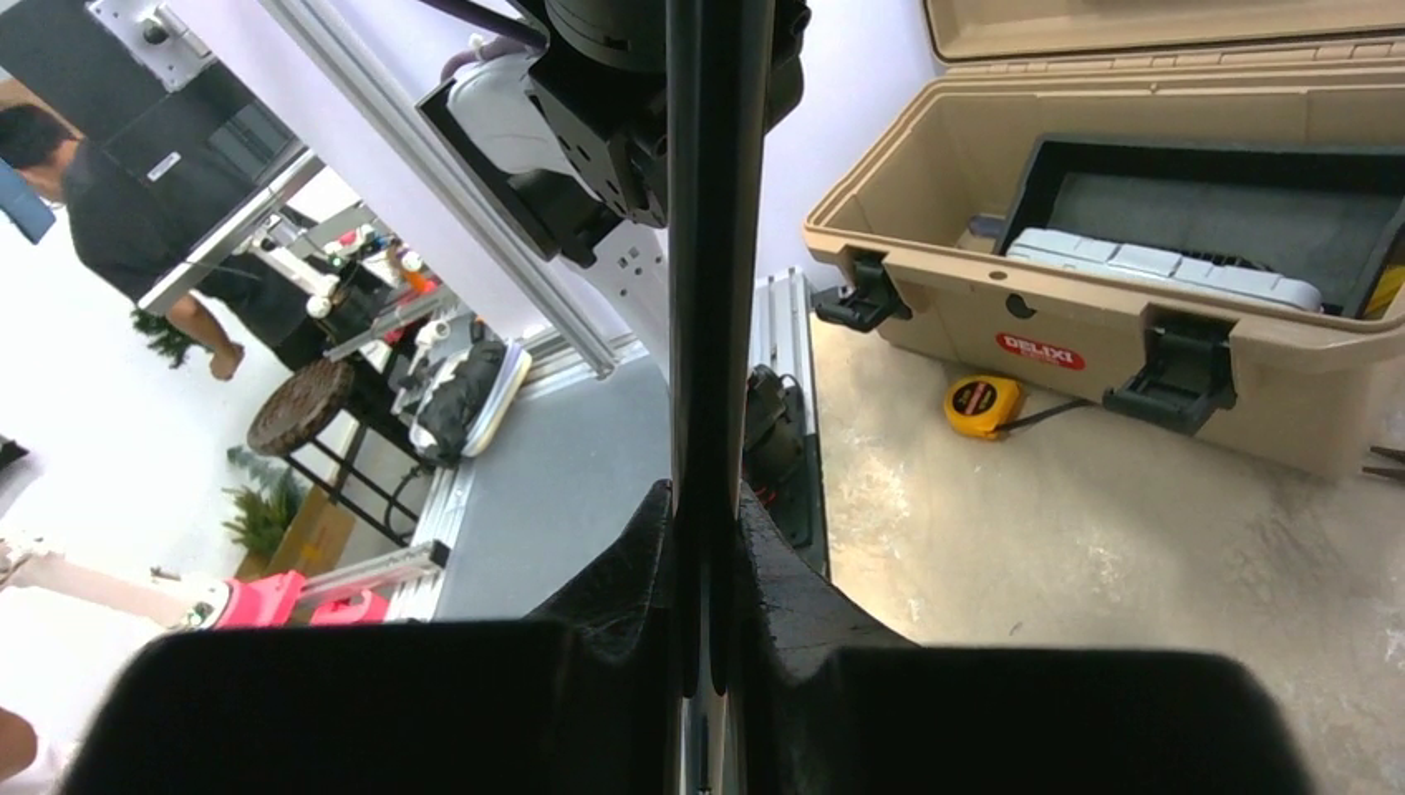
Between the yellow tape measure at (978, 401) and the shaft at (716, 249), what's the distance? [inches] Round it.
24 inches
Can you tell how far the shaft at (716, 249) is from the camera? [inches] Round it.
3 inches
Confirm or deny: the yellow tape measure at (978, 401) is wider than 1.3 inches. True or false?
True
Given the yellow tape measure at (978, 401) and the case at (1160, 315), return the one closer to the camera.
The case
